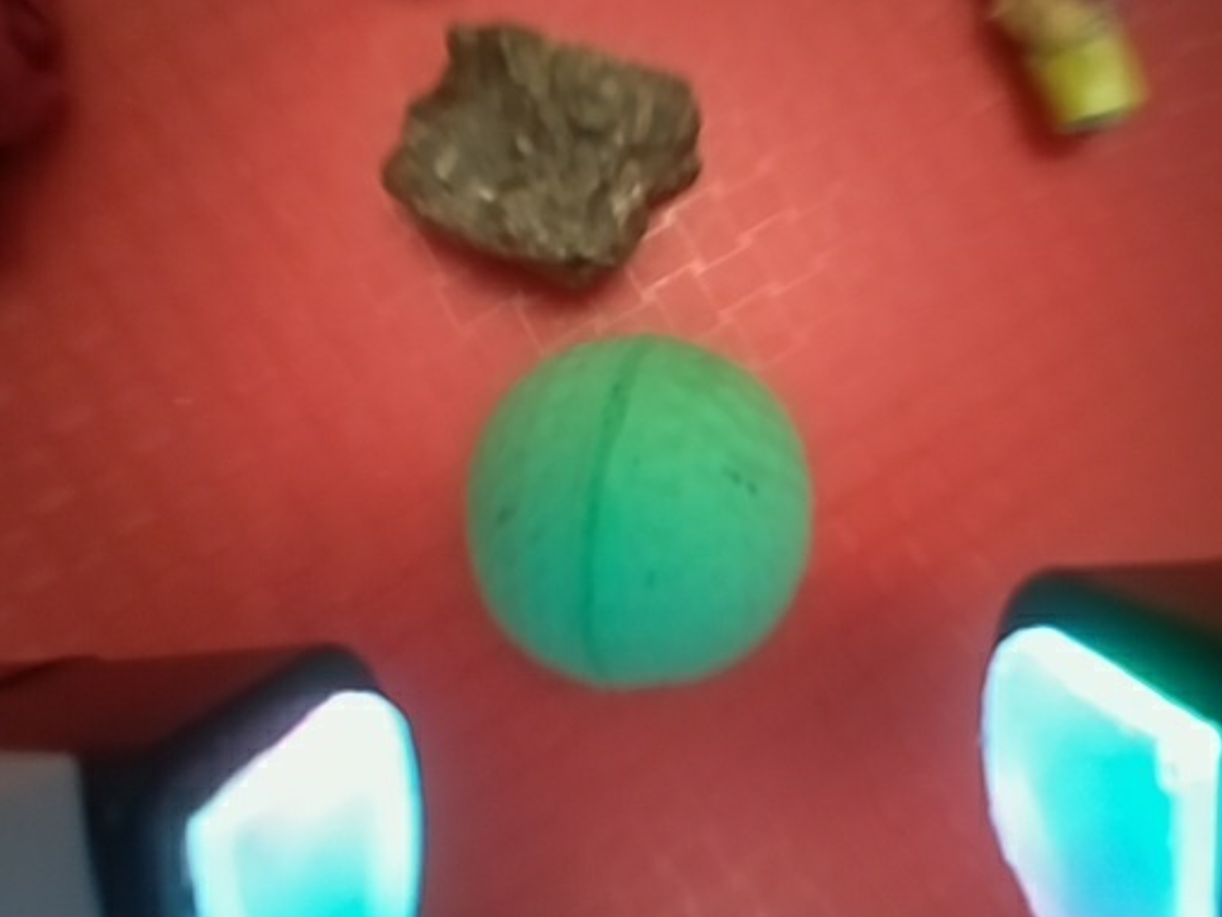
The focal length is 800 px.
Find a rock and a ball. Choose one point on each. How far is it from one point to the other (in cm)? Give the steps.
Rock: at (542, 155), depth ≈ 8.6 cm
Ball: at (638, 472), depth ≈ 7.6 cm
Difference in the image plane ≈ 3.6 cm
Depth difference = 8.6 - 7.6 = 1.0 cm
Total distance = √(difference in the image plane² + depth difference²) = √(3.6² + 1.0²) = 3.7 cm
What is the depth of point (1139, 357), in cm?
12.5
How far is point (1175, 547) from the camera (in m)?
0.126
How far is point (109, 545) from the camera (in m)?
0.101
